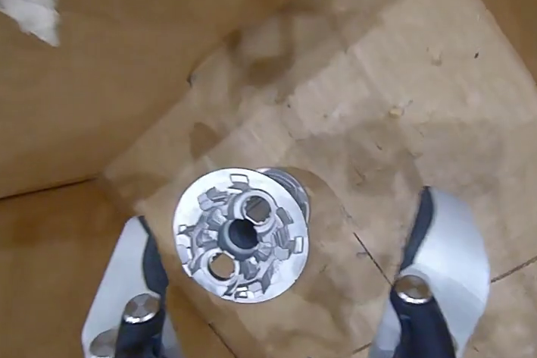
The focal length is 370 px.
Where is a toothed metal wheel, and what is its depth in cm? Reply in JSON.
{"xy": [238, 222], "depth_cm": 15.3}
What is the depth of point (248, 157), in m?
0.197
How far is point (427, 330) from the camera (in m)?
0.079
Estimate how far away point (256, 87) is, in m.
0.188
